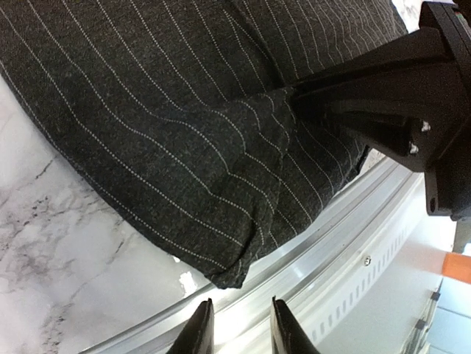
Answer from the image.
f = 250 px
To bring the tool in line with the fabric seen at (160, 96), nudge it left.
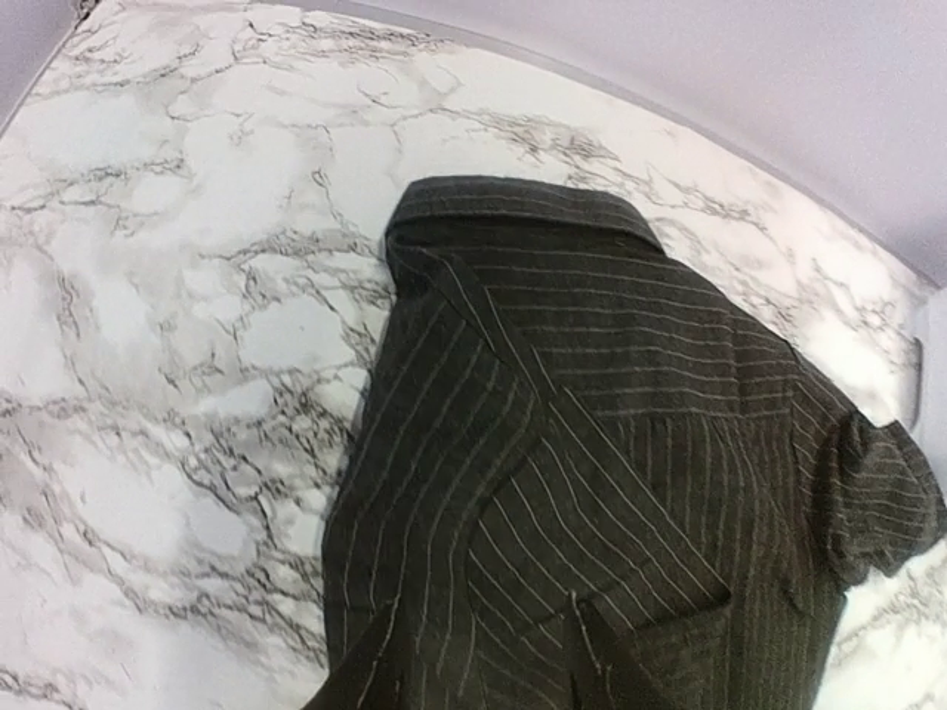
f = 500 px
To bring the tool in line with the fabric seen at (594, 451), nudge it right.
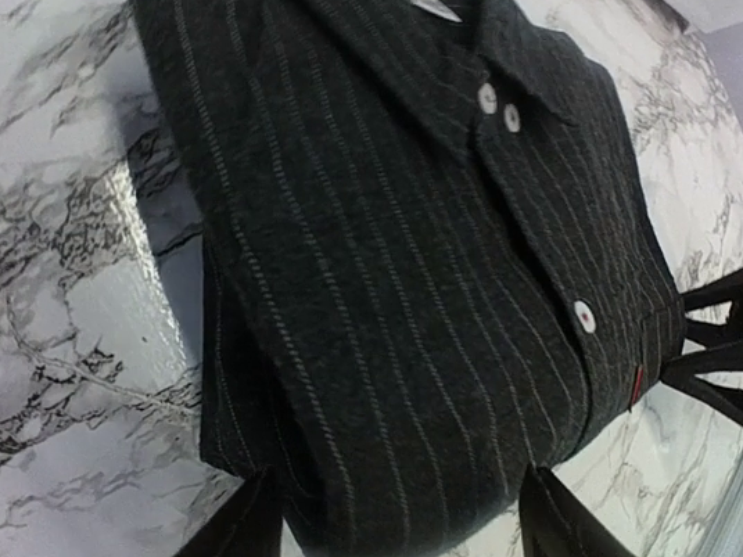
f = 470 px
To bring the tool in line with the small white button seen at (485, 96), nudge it right.
